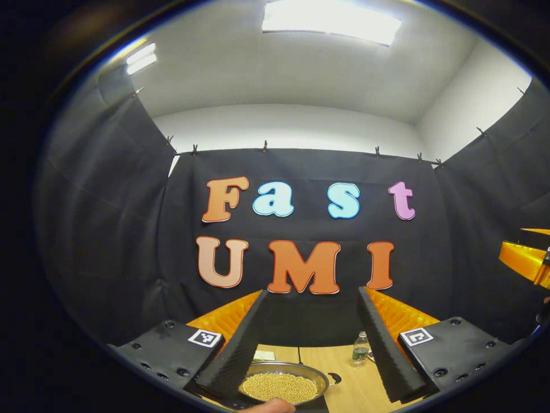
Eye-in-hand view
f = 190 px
(1) Work out which of the spot at 407,223 and the spot at 243,316 is closer to the camera. Tell me briefly.
Solution: The spot at 243,316 is closest.
(2) Which lies at the greater depth: the spot at 415,102 or the spot at 301,189? Tell me briefly.
Solution: The spot at 415,102 is deeper.
(3) Quick one: depth of the spot at 428,171? Tell me briefly.
Solution: 91.2 centimetres, roughly.
(4) Can you tell how far the spot at 239,242 is from the camera? Tell me briefly.
Solution: Maybe 90.7 centimetres.
